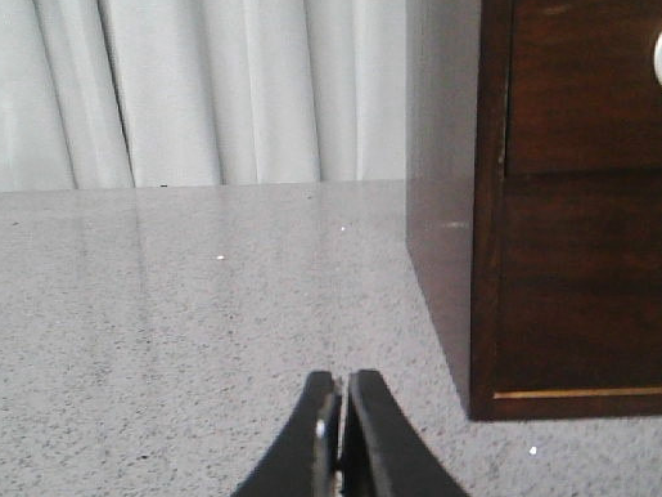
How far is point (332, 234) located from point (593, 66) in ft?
1.171

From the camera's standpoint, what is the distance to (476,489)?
261 millimetres

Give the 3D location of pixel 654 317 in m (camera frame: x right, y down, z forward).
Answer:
(0.145, 0.031, 0.284)

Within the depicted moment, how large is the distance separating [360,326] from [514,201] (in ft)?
0.539

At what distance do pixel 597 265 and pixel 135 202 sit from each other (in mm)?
561

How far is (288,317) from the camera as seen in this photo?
1.381ft

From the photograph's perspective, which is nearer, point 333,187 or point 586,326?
point 586,326

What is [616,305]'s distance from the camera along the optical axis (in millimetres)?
282

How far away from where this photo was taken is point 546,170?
0.263m

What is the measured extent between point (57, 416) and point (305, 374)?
0.127 meters

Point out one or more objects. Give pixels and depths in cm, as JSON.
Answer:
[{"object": "drawer", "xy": [631, 68], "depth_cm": 25.0}]

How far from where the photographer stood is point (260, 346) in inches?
15.11

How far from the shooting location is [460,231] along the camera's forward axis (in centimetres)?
29.7

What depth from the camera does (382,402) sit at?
0.099 meters

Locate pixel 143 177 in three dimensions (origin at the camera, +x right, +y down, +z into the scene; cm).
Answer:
(-23.1, -8.8, 78.5)

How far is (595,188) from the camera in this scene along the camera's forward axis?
0.870 feet

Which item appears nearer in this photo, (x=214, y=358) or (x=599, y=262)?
(x=599, y=262)

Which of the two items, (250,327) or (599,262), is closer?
(599,262)
